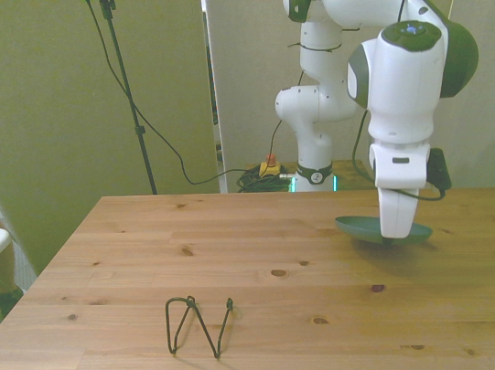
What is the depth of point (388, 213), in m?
0.490
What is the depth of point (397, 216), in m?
0.490
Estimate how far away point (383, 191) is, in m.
0.487
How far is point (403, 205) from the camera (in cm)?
48.0
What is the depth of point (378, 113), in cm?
47.2
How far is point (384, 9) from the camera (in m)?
0.615
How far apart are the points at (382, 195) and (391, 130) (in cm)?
8.7
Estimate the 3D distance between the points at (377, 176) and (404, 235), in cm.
9.6
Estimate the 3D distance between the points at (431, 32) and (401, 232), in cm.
25.1
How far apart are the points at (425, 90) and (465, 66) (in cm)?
11.8
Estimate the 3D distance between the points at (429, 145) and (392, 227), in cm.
12.2
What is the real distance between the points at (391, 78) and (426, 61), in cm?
4.1
